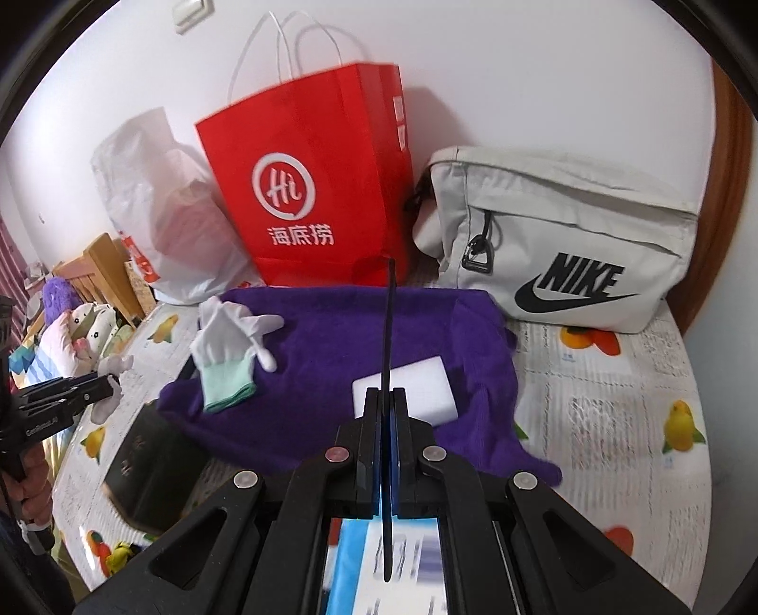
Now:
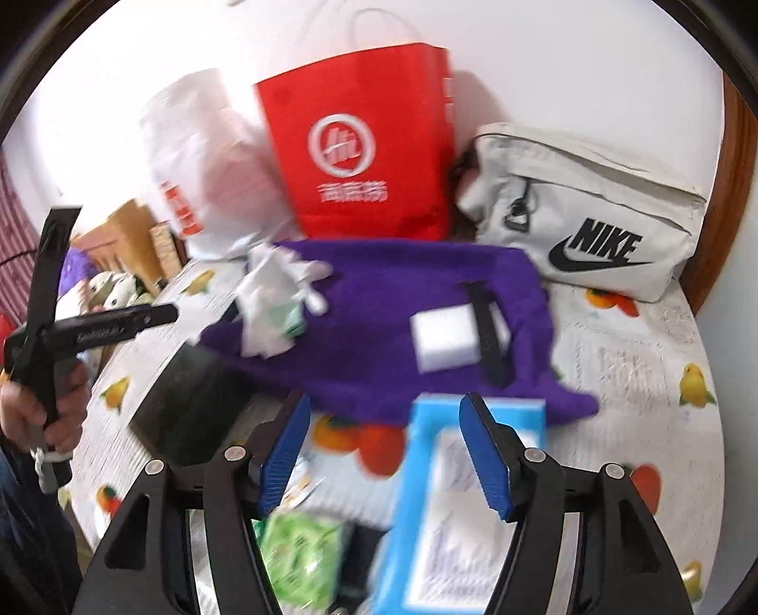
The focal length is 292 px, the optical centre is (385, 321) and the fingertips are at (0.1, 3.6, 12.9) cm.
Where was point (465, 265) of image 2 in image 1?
[422, 312]
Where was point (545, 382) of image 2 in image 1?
[501, 453]
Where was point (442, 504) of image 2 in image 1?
[366, 591]
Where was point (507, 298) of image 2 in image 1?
[464, 354]
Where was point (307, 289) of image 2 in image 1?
[256, 346]
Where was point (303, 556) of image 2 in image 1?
out of view
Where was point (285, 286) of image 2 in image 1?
[235, 343]
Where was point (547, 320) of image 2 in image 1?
[511, 375]
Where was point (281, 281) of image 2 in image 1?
[231, 338]
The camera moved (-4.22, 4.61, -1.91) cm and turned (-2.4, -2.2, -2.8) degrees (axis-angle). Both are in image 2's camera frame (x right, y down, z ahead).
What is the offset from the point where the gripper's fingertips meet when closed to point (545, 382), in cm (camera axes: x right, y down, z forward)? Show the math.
Match in image 1: (501, 453)
Lens distortion: too large to triangulate
Estimated depth ≈ 21.0 cm
Right of the camera ≈ 13.1 cm
Down from the camera ≈ 5.0 cm
Offset = (right, down, depth) - fingertips = (13.1, 5.0, 21.0) - (0.1, 3.6, 12.9) = (13.0, 1.4, 8.1) cm
Between the fingers? no
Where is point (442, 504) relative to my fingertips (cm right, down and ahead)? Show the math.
Match in image 1: (366, 591)
Lens distortion: too large to triangulate
Estimated depth ≈ 14.0 cm
Right of the camera ≈ 3.2 cm
Down from the camera ≈ 10.4 cm
Offset = (right, down, depth) - fingertips = (3.2, 10.4, 14.0) - (0.1, 3.6, 12.9) = (3.1, 6.8, 1.1) cm
Between the fingers? no
